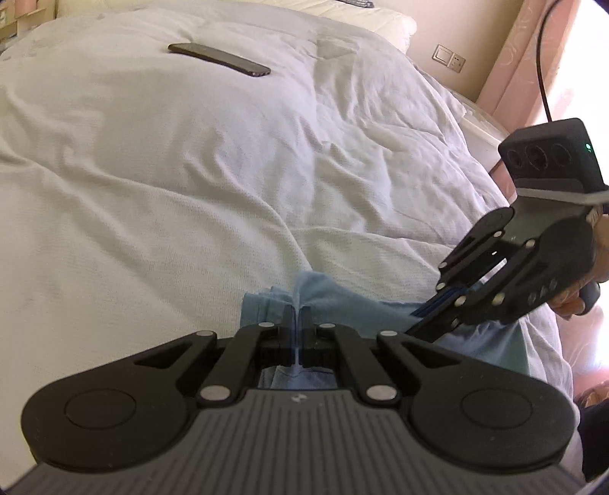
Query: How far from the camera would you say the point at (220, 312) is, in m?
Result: Somewhere near 0.226 m.
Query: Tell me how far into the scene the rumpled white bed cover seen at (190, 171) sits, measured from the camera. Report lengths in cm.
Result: 26.7 cm from the camera.
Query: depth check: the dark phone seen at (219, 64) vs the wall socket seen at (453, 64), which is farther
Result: The more distant is the wall socket.
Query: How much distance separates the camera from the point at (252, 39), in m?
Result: About 0.444 m from the camera.
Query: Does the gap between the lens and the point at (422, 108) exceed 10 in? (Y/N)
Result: Y
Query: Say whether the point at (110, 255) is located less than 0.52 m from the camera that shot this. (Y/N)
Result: Y
